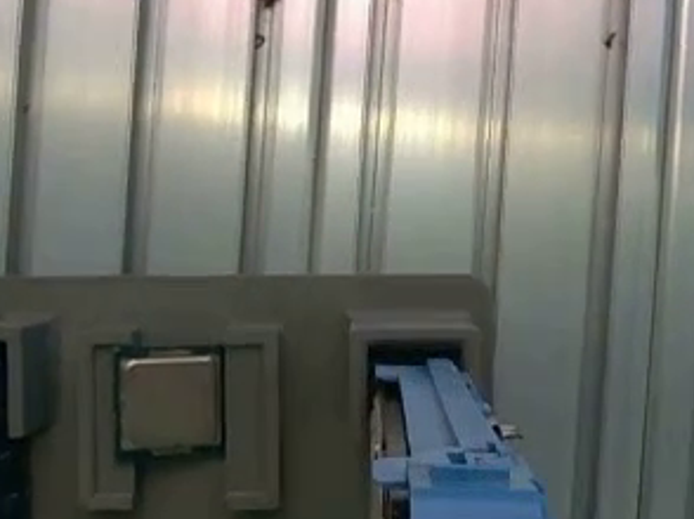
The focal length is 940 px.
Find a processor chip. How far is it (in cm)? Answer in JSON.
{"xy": [173, 402], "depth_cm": 30.3}
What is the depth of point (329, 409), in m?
0.312
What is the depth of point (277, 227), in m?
0.320
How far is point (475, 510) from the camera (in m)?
0.122
